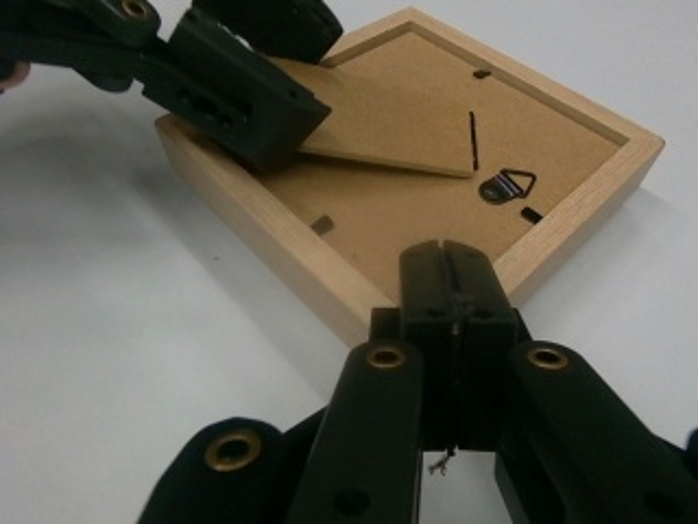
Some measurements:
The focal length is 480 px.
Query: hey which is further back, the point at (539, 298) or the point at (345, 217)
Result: point at (539, 298)
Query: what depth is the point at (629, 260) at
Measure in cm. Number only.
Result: 15.6
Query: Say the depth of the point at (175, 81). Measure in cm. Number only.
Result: 11.5
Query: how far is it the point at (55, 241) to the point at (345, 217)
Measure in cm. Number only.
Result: 11.0
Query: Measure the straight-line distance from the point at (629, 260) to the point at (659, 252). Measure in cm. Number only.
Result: 1.3
